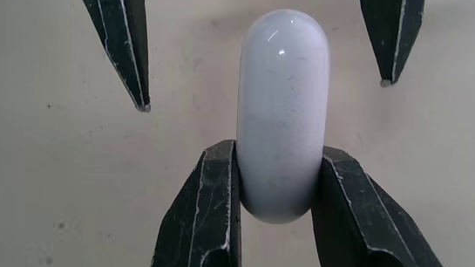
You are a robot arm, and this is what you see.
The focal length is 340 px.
The estimated length of the earbud case located at (283, 99) is 0.051 meters.
In reality, the earbud case located at (283, 99) is 0.021 meters wide.
